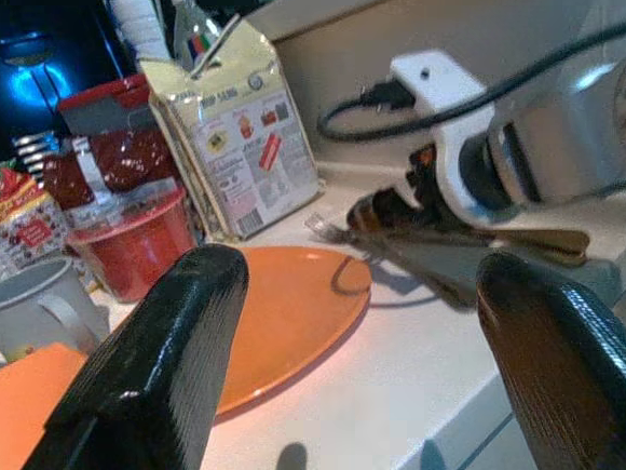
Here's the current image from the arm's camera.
What's the camera's distance to pixel (508,144)? Report lengths in millimetres. Digits only.
215
how much deeper in the frame is pixel (593,226) than pixel (579,286)
Report lengths in millimetres. Digits only.
232
Determine whether pixel (407,338) or pixel (68,238) is closer to the camera.
pixel (407,338)
Check whether the distance from the camera to pixel (51,161) is below 320 mm.
no
For this image, determine the depth of pixel (126,108). Report lengths in millimetres. Digits only.
555
Measure pixel (508,144) to pixel (593,226), straight line. Report lengths in millimetres. Digits only.
142
